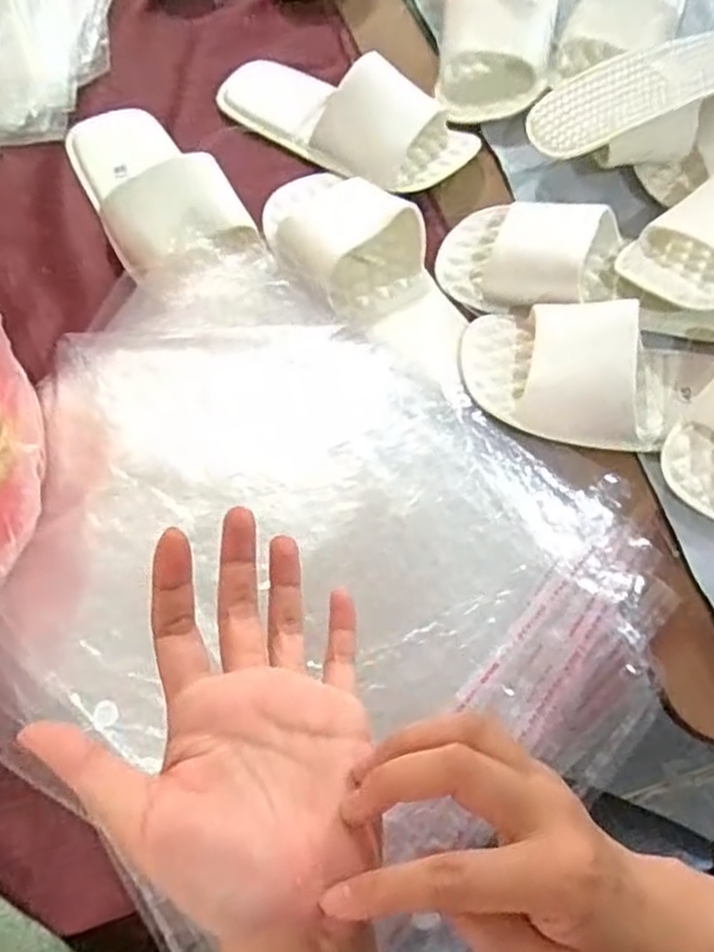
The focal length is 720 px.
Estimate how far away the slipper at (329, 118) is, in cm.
60.2
